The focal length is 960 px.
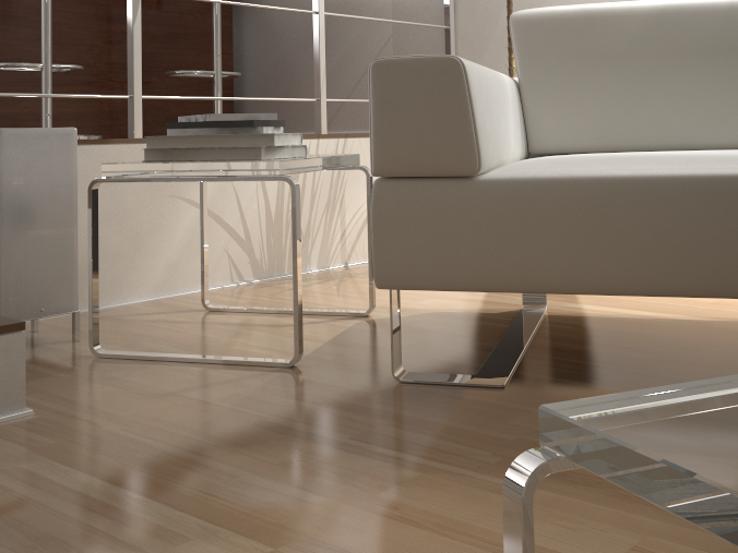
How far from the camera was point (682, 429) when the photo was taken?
663mm

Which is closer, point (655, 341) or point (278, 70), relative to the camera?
point (655, 341)

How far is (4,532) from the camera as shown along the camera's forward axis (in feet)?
3.85

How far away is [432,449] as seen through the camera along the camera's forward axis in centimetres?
143

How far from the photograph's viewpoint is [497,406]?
1.64m

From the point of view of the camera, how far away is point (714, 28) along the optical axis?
2.02 metres

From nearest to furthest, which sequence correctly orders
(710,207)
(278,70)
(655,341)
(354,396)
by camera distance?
(710,207) < (354,396) < (655,341) < (278,70)

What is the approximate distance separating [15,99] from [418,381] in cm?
256

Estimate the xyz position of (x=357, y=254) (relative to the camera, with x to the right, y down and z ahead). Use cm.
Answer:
(-4, -8, 337)

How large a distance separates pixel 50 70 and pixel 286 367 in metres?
1.94

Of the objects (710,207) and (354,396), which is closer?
(710,207)

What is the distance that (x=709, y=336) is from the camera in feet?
6.97

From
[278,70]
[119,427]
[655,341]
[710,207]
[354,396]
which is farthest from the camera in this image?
[278,70]

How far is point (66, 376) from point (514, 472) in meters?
1.36

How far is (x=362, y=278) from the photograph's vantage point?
3.04 meters

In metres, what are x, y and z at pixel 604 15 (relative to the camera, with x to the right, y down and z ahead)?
(0.53, -0.58, 2.10)

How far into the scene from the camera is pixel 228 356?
2.03 metres

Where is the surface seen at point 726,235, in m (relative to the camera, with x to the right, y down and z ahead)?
(0.54, -0.06, 1.46)

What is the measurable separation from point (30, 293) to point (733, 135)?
1.53 meters

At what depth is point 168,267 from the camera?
276cm

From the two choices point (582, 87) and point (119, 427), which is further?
point (582, 87)

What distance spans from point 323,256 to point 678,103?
1491 millimetres

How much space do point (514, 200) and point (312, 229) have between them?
170 cm
